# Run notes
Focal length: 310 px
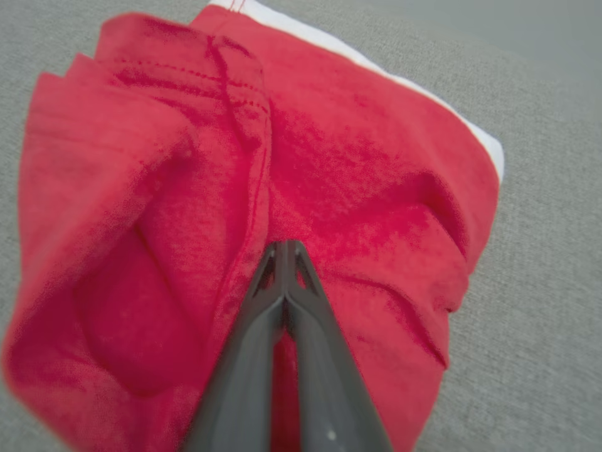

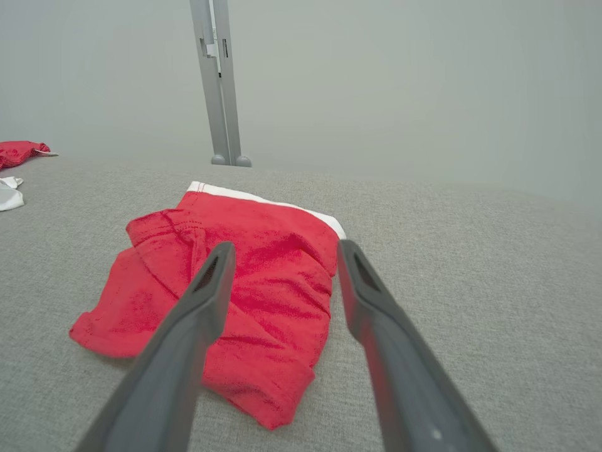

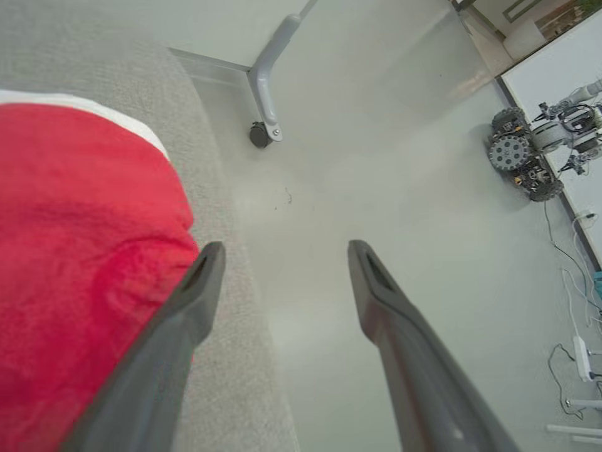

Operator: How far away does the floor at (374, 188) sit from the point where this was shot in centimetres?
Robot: 112.7
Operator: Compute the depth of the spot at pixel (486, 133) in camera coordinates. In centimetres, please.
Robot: 216.4
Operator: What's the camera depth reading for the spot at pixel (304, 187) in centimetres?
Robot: 90.5
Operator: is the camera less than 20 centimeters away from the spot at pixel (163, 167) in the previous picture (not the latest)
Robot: nope
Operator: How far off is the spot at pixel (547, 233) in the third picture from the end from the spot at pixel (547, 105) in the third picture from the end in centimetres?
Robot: 10.8
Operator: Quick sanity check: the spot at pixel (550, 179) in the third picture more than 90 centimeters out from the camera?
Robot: yep
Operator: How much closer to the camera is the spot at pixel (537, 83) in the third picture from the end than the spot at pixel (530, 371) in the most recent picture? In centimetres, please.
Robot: 114.0
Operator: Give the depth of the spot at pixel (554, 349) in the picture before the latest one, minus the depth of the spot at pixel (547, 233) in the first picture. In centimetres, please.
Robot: 6.9
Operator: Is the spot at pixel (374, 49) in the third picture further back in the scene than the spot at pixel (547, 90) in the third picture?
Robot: nope
